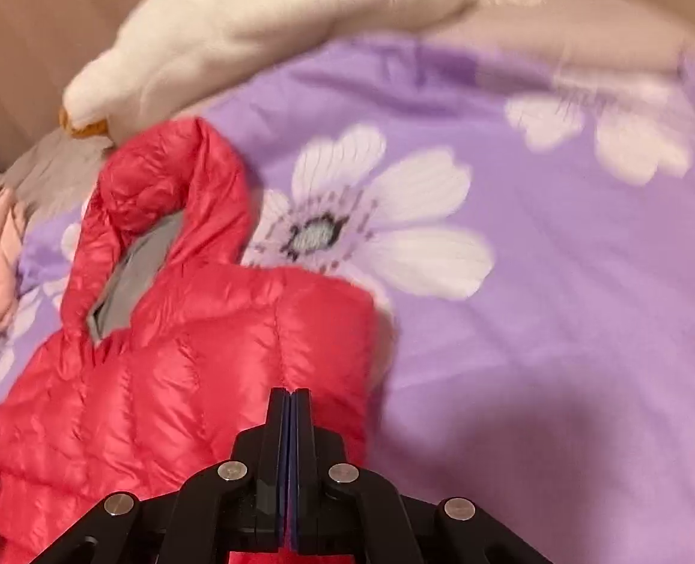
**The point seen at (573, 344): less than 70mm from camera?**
no

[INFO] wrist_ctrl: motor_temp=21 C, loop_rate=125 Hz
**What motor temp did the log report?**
21 C

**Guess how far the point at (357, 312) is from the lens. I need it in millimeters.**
Looks like 175mm.

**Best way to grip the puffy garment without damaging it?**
Pinch a loose fold gently, lift slowly.

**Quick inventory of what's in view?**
A red quilted hooded jacket, purple floral fabric, a white fuzzy item, some grey and pink fabric at the left, and a black gripper.

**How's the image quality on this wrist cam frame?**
It's a bit soft and blurry, especially toward the top, with warm indoor lighting.

